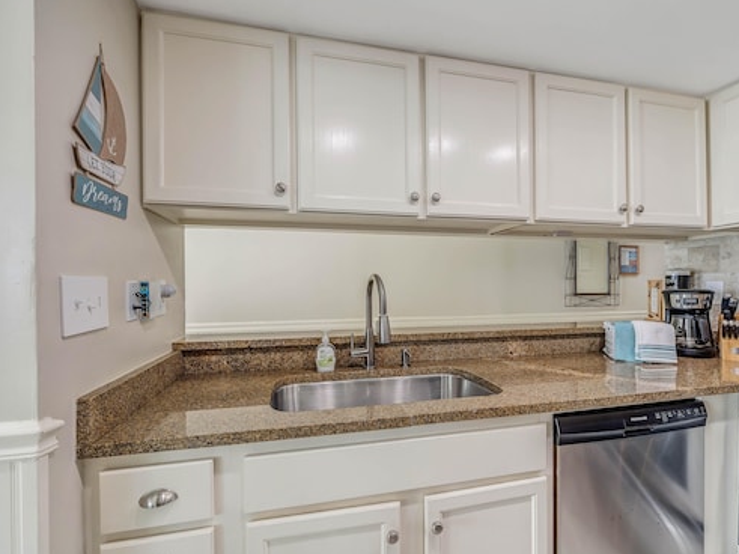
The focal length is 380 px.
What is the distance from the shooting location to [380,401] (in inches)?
62.7

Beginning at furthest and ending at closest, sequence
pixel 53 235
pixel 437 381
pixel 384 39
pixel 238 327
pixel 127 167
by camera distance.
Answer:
pixel 238 327 > pixel 437 381 > pixel 384 39 > pixel 127 167 > pixel 53 235

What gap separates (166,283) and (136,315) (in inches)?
11.0

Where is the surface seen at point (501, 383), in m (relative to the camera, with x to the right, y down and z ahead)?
(0.48, 0.38, 1.36)

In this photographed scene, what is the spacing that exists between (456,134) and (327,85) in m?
0.51

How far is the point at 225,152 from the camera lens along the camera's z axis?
4.25ft

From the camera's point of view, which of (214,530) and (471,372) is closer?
(214,530)

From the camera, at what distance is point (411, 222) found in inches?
64.0

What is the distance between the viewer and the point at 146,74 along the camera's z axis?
48.9 inches

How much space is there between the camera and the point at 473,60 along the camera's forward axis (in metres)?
1.51

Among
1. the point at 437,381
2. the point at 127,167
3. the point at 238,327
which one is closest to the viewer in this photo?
the point at 127,167

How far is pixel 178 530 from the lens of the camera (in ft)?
2.96

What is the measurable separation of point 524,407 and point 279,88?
1.29 m

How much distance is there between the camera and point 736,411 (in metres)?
1.30

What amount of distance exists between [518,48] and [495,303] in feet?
4.37

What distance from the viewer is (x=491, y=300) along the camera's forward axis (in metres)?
2.28

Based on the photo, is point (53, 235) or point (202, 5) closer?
point (53, 235)

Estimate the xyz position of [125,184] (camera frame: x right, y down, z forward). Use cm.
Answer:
(-70, -27, 114)

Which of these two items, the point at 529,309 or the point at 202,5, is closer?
the point at 202,5

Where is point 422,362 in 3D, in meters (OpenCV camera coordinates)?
(0.25, 0.39, 1.75)

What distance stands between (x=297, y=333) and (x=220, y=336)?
389 millimetres

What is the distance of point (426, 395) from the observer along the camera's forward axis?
1.64 meters

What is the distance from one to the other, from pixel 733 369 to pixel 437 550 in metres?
1.43
